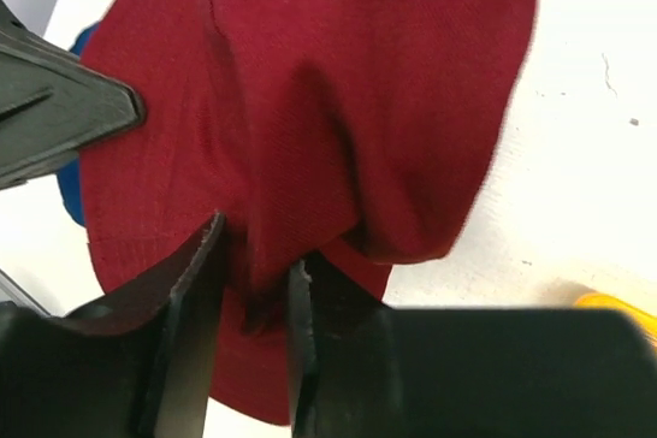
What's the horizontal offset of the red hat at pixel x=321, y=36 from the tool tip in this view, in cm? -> right: 1.8 cm
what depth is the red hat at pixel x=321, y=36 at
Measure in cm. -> 11.2 cm
